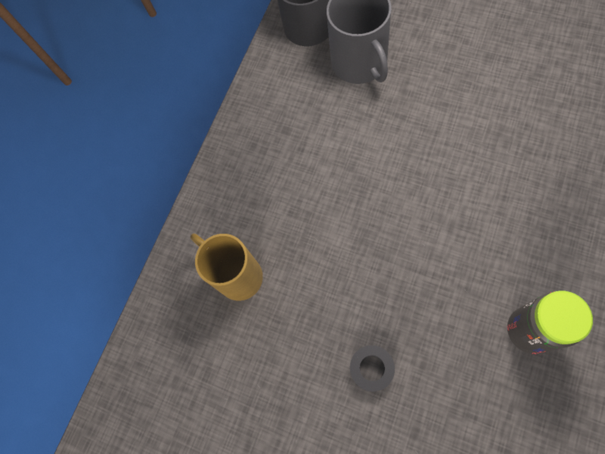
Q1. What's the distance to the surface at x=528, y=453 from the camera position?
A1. Approximately 632 millimetres.

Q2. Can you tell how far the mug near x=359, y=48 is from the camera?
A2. Approximately 734 millimetres.

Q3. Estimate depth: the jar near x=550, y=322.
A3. Approximately 558 millimetres.

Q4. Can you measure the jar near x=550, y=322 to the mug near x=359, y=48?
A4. Approximately 439 millimetres.

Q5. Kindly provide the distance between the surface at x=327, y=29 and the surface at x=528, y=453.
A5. Approximately 669 millimetres.

